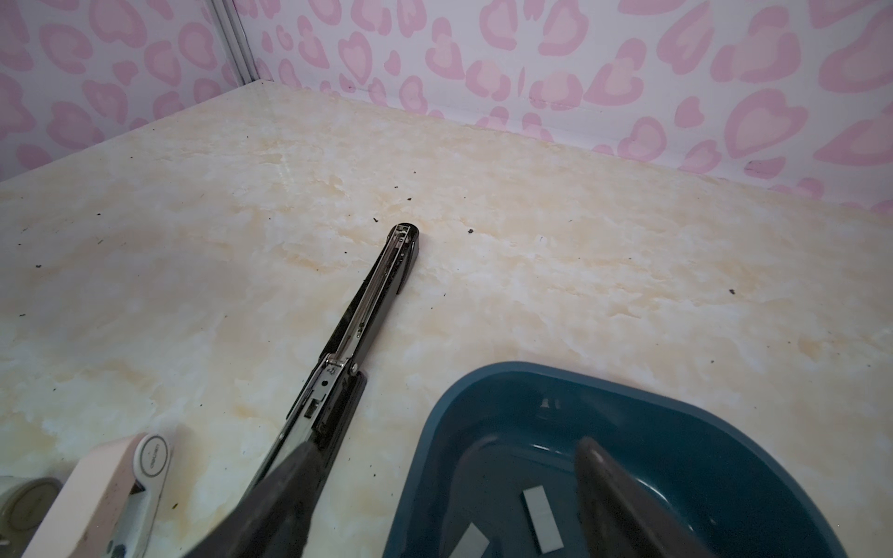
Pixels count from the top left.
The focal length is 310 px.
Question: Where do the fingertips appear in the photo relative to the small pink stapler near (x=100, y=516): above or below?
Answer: Above

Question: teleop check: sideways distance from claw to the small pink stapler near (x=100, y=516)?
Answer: Left 6.5 inches

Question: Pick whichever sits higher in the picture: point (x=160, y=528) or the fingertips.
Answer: The fingertips

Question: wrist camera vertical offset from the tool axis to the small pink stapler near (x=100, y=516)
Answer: Down 3.0 inches

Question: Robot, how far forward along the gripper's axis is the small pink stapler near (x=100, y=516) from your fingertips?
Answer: 1.0 inches

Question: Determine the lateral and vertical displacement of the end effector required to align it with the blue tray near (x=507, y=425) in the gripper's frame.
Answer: Right 1.6 inches / down 2.8 inches

